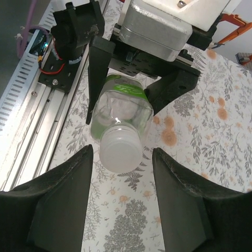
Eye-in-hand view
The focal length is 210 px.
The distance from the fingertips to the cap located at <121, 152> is 1 cm.
